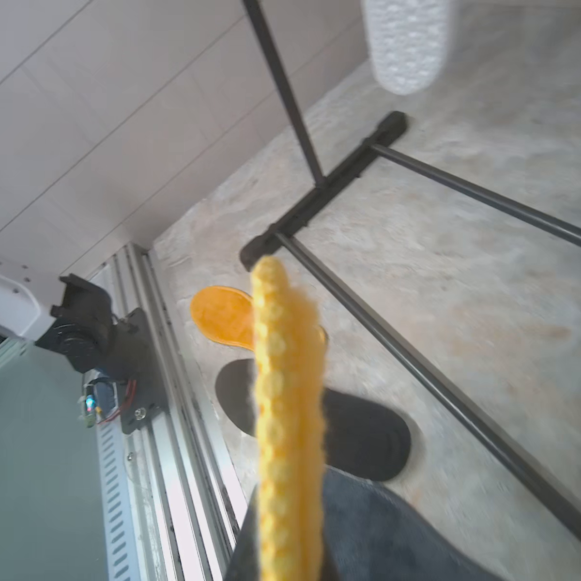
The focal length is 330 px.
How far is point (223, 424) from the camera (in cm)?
39.4
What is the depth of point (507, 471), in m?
0.256
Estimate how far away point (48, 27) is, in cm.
48.9
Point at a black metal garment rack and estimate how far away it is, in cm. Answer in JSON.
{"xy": [374, 148], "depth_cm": 48.6}
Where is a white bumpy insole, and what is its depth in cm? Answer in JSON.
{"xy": [406, 25], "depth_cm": 18.8}
